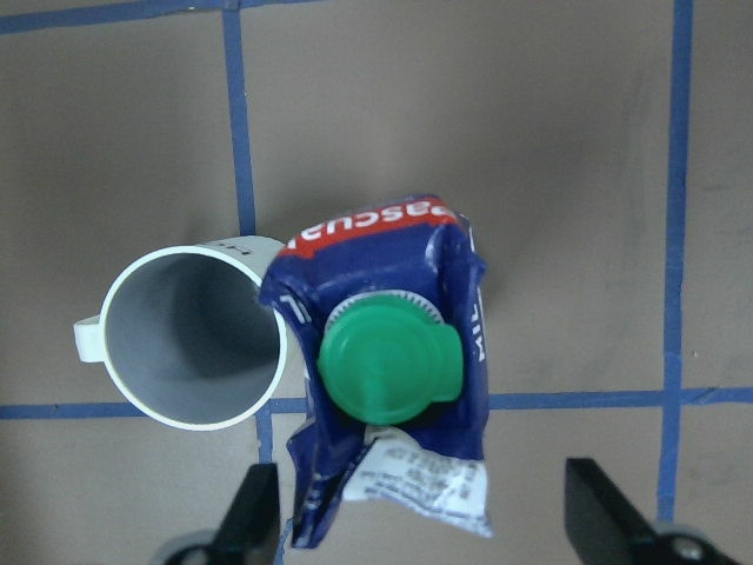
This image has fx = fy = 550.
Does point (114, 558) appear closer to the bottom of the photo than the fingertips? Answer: yes
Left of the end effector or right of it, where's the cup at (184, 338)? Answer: left
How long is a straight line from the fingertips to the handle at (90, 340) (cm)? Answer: 17.1 centimeters
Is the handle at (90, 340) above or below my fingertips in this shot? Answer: above
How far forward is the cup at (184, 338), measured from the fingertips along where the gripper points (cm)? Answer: 14.0 centimeters
